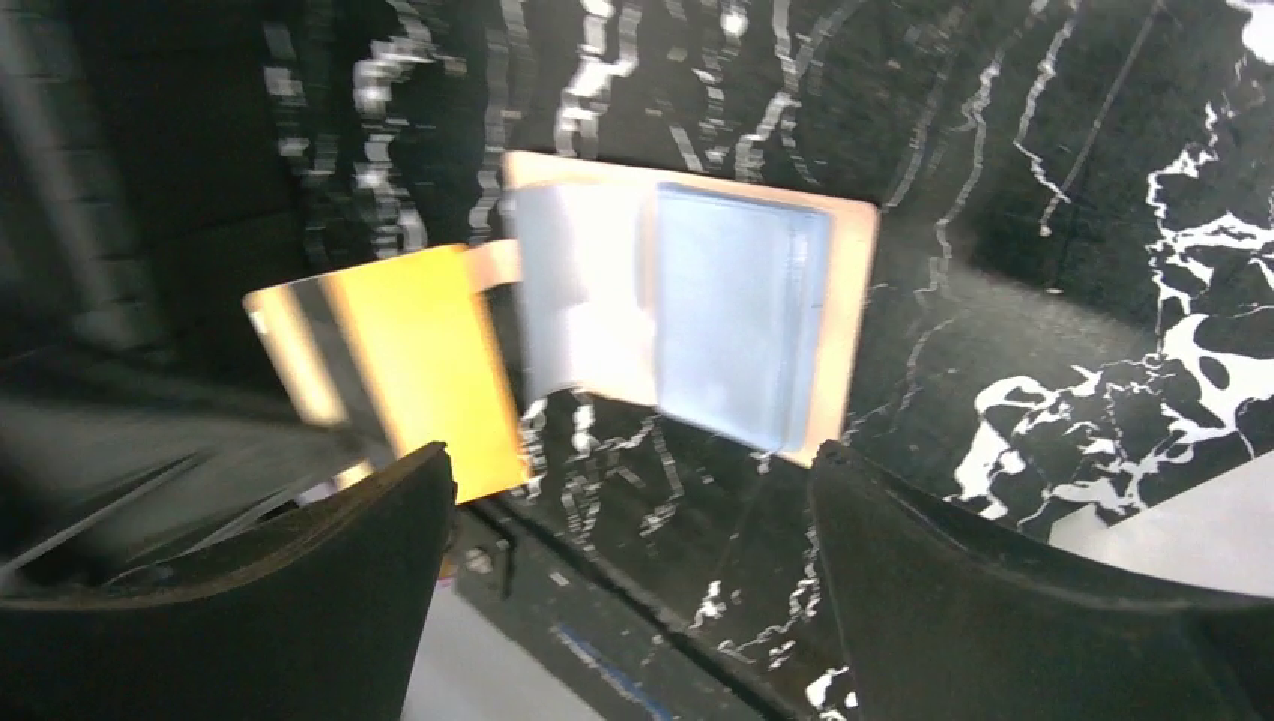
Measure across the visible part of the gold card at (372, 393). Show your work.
Actual size ≈ 5.8 cm
Endpoints: (301, 414), (500, 356)
Apparent size = √((500 - 301)² + (414 - 356)²) = 207 px
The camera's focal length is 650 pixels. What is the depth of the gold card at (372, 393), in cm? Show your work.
Distance from the camera = focal length × actual size / apparent size = 650 × 5.8 / 207 = 18.2 cm
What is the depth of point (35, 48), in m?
0.276
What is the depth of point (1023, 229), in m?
0.183
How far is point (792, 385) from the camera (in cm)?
23.7
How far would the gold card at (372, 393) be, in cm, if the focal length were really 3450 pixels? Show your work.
Distance from the camera = focal length × actual size / apparent size = 3450 × 5.8 / 207 = 96.7 cm
